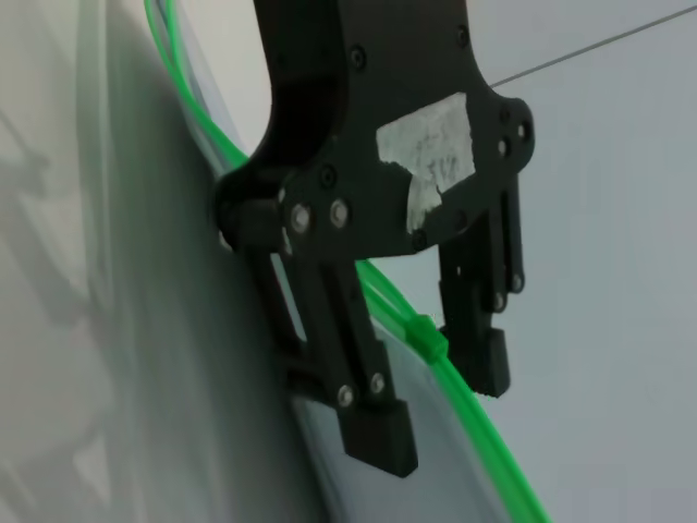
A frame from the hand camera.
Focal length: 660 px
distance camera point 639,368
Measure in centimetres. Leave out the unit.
41.9
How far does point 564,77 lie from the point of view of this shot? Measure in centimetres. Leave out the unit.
50.8
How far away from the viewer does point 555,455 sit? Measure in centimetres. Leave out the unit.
41.5
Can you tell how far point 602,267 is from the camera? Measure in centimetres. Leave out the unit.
44.8
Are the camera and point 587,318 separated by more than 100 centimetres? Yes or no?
no
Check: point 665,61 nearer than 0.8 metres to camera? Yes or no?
yes
